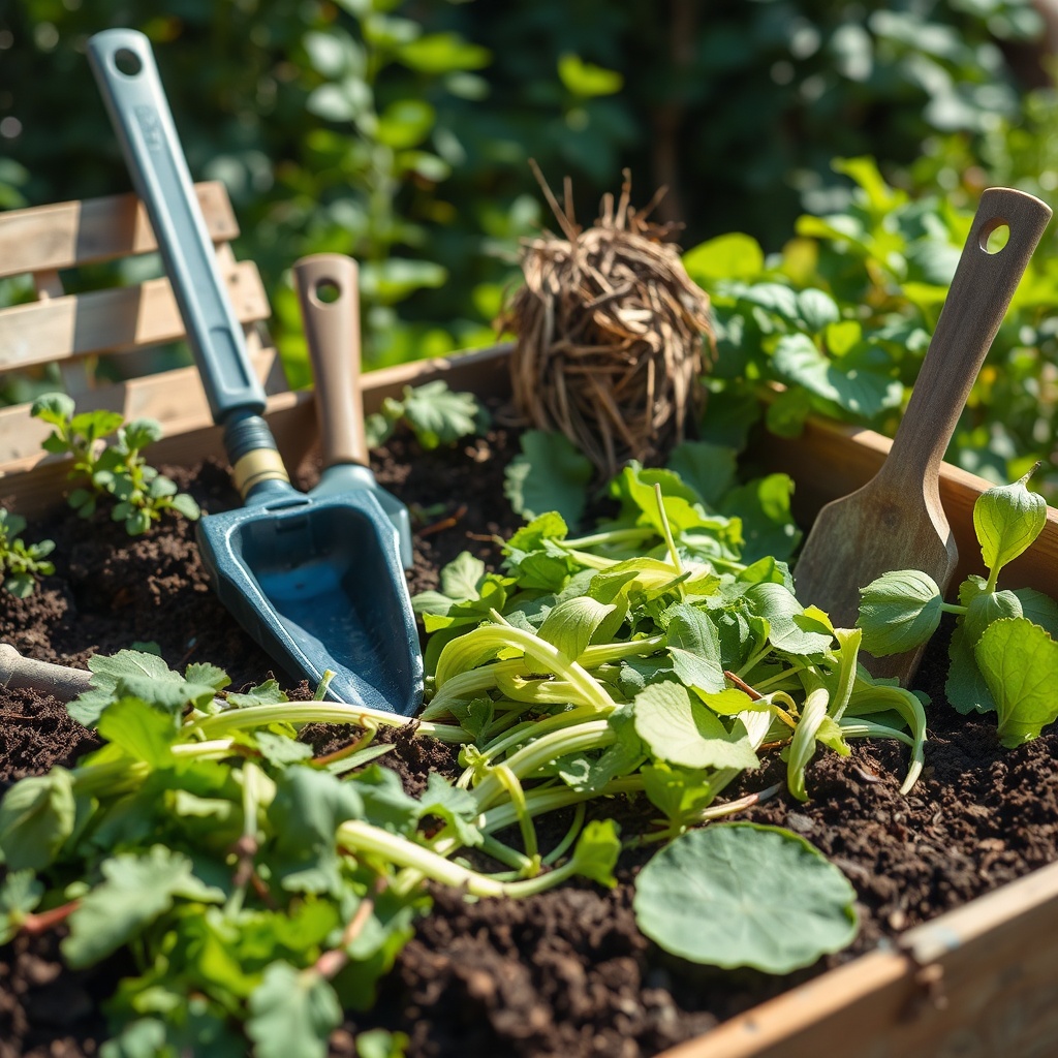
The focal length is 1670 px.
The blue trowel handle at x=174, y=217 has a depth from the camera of 84.1cm.
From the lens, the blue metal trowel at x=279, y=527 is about 76.9cm away.
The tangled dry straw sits 84.4cm from the camera.
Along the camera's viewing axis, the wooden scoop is 75.1cm out.
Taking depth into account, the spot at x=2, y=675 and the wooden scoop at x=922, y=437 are 41.5cm apart.
